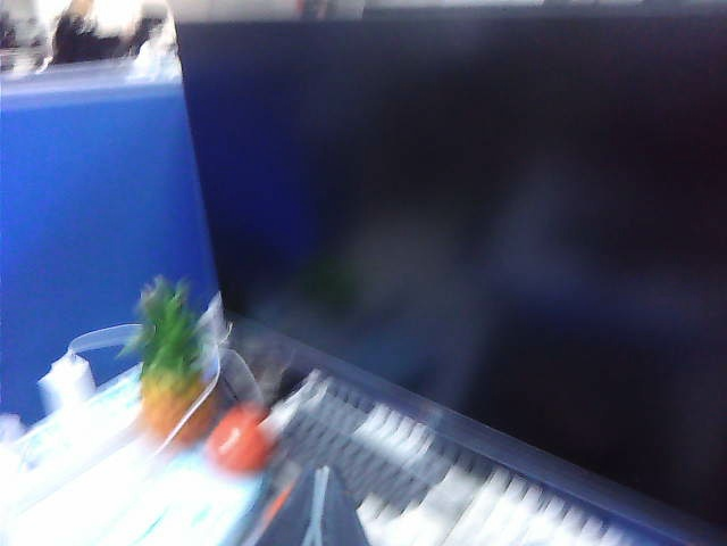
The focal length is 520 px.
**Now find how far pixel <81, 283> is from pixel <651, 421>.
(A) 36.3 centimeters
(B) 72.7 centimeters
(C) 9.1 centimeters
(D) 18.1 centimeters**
B

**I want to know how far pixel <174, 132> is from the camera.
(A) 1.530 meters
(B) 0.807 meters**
B

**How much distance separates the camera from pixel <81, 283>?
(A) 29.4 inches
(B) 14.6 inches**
A

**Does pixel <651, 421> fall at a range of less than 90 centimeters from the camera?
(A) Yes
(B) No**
A

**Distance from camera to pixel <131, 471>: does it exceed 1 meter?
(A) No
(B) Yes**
A

